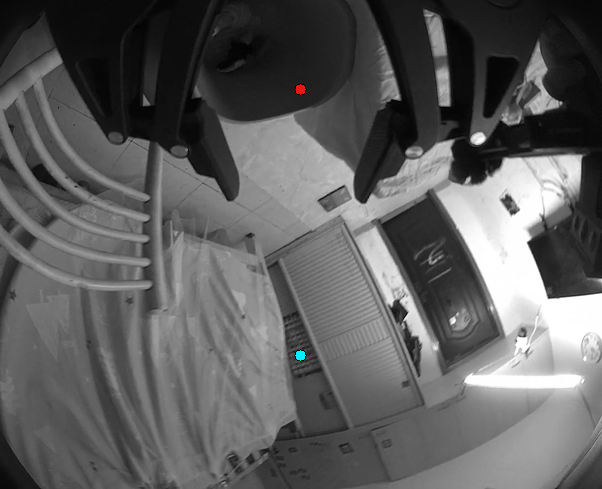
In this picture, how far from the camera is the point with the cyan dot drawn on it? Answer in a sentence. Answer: It's about 217 cm away.
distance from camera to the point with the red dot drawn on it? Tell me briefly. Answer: Approximately 31 cm.
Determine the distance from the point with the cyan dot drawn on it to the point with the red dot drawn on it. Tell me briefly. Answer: roughly 227 cm
